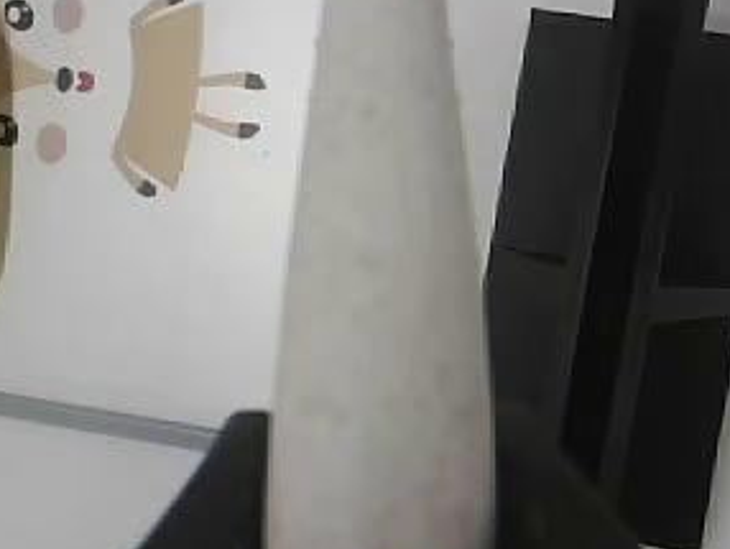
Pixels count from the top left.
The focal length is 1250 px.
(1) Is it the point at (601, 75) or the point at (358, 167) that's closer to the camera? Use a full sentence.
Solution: Between the point at (601, 75) and the point at (358, 167), the one closer to the camera is the point at (358, 167).
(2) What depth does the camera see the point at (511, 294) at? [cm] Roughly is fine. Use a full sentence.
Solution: From where the picture was taken, the point at (511, 294) is about 39 cm away.
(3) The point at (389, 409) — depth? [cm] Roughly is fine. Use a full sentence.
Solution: Looking through the camera, the point at (389, 409) is about 10 cm away.
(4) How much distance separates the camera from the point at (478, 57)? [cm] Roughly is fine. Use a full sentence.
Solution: The point at (478, 57) appears at a camera distance of 39 cm.
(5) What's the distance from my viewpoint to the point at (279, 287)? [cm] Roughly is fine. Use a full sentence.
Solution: The point at (279, 287) has a depth from the camera of 40 cm.
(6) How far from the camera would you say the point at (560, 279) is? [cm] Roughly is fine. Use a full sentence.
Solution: The point at (560, 279) lies at roughly 39 cm from the camera.
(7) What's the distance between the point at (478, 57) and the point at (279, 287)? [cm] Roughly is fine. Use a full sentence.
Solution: The distance of the point at (478, 57) from the point at (279, 287) is about 10 cm.
